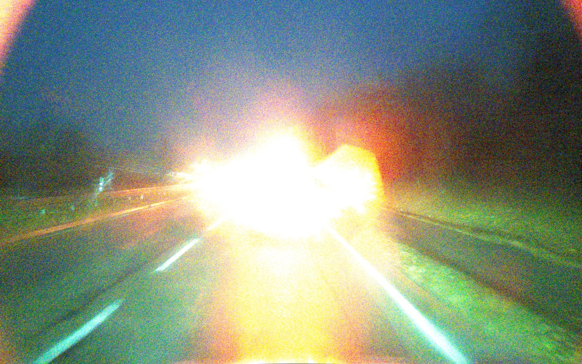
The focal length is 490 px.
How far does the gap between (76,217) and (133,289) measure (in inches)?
326

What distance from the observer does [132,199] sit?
23321mm

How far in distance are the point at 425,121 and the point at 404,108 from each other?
32.0 feet

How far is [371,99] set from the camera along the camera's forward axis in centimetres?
4118

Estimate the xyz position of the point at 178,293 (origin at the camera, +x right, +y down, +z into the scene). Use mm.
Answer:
(-1567, 1456, 6523)

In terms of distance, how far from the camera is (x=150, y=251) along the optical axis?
10.1 meters

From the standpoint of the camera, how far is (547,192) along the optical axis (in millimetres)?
15128

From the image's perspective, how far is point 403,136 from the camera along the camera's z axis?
3248cm

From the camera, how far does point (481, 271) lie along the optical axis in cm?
781

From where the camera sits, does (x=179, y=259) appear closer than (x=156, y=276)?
No

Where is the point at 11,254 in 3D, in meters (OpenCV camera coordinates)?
(-5.19, 1.32, 8.94)

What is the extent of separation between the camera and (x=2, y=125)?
4088 cm

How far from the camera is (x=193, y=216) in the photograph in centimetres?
1742

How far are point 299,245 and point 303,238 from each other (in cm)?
20

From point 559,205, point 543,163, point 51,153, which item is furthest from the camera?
point 51,153

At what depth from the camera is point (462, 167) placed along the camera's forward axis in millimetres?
22395

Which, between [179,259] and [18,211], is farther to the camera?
[18,211]

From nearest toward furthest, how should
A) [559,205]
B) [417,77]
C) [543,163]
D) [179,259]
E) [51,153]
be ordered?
[179,259] < [559,205] < [543,163] < [417,77] < [51,153]

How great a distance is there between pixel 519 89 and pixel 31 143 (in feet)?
144

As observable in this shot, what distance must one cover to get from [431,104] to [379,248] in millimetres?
18513

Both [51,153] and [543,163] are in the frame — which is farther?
[51,153]

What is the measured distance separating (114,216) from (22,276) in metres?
9.96

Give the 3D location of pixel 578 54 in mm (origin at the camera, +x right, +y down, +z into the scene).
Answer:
(8159, -3442, 14145)
